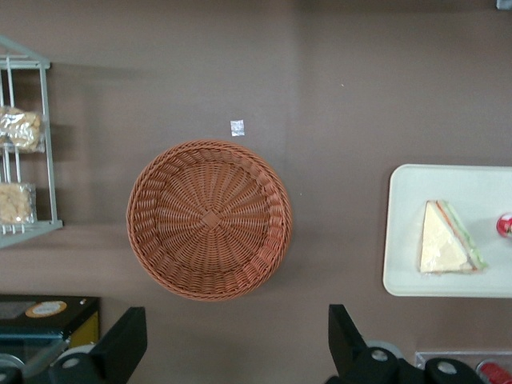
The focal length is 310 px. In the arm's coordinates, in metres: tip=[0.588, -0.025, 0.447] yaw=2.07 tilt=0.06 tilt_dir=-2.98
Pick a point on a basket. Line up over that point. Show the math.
Basket: at (209, 214)
Spot straight below the gripper: (246, 198)
Gap right in the picture ≈ -0.072 m
Gap up in the picture ≈ -0.028 m
Picture right, in the arm's axes = (cos(yaw), sin(yaw)) = (cos(2.07), sin(2.07)) = (-0.479, 0.878)
Picture up, in the arm's axes = (-sin(yaw), cos(yaw)) = (-0.878, -0.479)
Move = gap right × picture right + gap up × picture up = -0.072 × (-0.479, 0.878) + (-0.028) × (-0.878, -0.479) = (0.059, -0.050) m
New position = tip + move = (0.588, -0.025) + (0.059, -0.050) = (0.647, -0.075) m
Distance to move = √(0.059² + (-0.050)²) = 0.077 m
Lined up before moving (within 0.02 m)? 0.077 ≥ 0.02, so no
